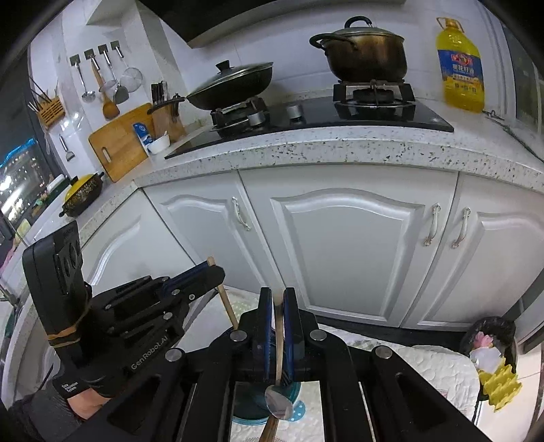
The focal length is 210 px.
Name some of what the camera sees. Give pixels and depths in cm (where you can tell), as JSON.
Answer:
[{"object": "bin", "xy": [490, 340]}, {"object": "metal spoon", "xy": [277, 403], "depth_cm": 15.6}, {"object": "cup", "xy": [252, 405]}, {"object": "patterned cloth", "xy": [425, 368], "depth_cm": 22.2}, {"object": "thin stick", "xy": [277, 340]}]

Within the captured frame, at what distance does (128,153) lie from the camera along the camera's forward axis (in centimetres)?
75.1

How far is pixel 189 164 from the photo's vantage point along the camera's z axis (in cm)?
43.6

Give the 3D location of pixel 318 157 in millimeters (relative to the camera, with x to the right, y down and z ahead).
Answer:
(73, -137, 316)

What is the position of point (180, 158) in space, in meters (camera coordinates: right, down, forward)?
(-0.251, -0.224, 0.495)

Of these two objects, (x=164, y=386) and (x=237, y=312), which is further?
(x=237, y=312)

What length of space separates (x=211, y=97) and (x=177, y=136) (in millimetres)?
417

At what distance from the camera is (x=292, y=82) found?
2.251ft

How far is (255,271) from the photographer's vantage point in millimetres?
727

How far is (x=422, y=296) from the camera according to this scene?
1.588ft

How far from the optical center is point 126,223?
601mm

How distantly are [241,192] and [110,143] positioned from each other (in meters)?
0.775

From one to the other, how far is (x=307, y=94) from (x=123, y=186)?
0.791 metres

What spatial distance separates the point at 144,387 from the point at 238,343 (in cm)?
4.1

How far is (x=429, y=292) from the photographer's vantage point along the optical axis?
46.1 centimetres

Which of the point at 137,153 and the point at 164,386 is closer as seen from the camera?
the point at 164,386

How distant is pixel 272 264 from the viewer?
65.6cm

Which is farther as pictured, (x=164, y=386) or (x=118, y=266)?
(x=118, y=266)
